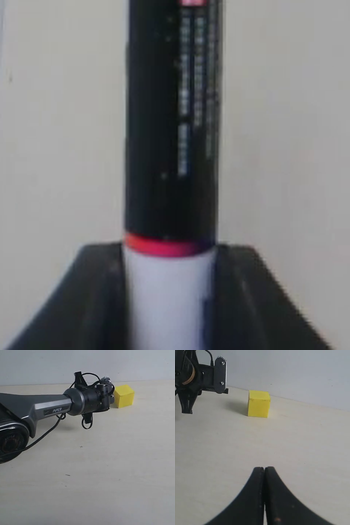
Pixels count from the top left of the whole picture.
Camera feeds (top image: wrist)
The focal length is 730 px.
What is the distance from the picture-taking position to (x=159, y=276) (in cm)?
10.3

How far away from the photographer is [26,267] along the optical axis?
1.152ft

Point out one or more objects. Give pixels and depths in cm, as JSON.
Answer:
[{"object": "marker", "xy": [174, 77], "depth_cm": 9.5}]

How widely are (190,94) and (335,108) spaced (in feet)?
0.248

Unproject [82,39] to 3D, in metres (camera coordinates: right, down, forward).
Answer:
(-0.033, -0.048, 0.256)

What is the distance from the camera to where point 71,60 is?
0.881 ft

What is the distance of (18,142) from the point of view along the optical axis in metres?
0.326

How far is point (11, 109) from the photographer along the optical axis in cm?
32.6

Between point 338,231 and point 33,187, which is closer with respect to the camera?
point 338,231

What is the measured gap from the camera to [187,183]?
0.100m

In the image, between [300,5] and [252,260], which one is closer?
[252,260]

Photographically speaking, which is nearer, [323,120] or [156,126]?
[156,126]

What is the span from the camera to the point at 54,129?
0.958 feet

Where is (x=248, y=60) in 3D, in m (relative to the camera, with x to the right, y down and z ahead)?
(0.019, -0.029, 0.184)

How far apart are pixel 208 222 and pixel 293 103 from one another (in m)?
0.078

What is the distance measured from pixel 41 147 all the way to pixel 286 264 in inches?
5.81

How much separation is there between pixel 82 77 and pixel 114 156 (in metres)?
0.032

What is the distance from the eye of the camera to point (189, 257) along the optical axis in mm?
103
